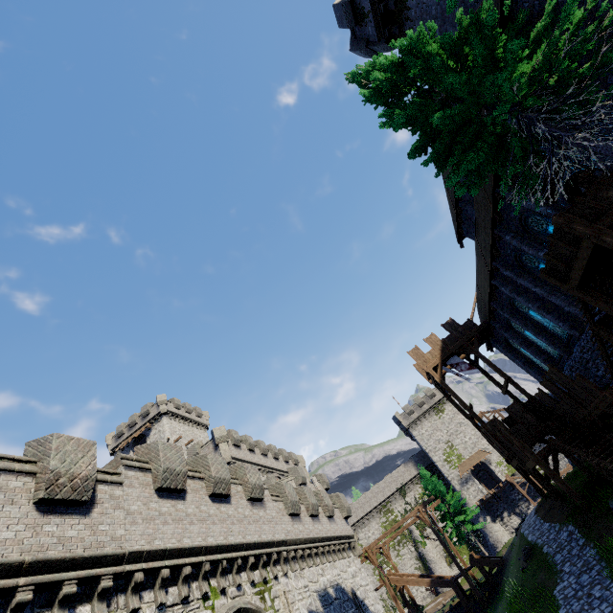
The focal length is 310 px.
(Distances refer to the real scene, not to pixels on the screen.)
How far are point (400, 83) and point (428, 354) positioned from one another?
21.2 metres

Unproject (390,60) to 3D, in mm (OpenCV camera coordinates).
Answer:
(3098, -9080, 11328)

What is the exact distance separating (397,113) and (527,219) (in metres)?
9.59

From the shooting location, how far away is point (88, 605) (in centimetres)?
786

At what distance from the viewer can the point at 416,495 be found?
52.5 metres

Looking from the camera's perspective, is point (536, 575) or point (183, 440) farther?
point (183, 440)

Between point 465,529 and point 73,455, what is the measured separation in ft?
129

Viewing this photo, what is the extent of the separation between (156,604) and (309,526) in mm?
12624

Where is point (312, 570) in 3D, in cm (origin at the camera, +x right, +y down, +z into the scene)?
(36, 1511, 1755)

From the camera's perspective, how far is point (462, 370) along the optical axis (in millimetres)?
25641

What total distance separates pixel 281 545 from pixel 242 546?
3489mm

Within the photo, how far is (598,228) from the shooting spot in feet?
31.1

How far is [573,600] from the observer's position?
1160cm

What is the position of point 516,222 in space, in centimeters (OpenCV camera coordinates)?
(1138, -454, 1659)

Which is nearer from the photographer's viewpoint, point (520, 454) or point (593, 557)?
point (593, 557)

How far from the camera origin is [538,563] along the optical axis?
50.6ft

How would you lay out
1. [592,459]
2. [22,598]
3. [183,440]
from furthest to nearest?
[183,440]
[592,459]
[22,598]

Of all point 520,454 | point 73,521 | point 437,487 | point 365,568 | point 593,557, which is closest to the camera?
point 73,521

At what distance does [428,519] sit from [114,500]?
2786 cm

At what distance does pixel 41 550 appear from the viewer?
7383 mm

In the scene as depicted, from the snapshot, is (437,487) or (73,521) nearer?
(73,521)

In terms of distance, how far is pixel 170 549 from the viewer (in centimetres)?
1020

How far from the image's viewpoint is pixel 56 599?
7.31m
